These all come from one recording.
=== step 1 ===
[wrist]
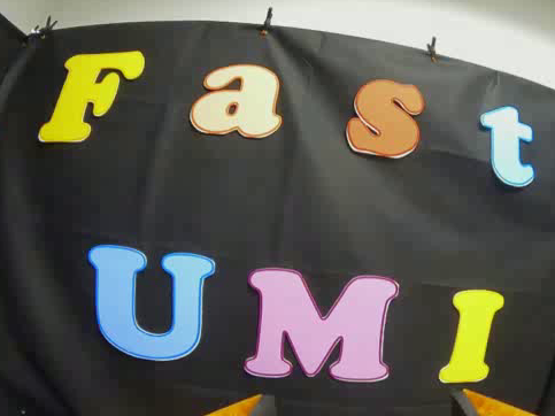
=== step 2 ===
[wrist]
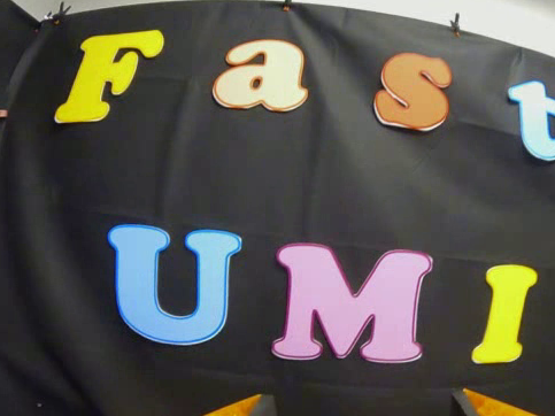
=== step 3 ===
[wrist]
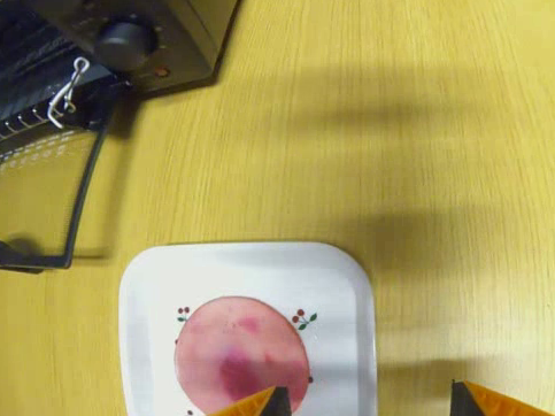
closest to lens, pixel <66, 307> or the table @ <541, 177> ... The table @ <541, 177>.
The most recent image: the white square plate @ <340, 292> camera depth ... 183 millimeters.
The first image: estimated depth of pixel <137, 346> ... 798 millimeters.
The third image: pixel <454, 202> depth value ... 175 millimeters.
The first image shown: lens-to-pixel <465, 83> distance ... 874 millimeters.
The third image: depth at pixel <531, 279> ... 149 millimeters.
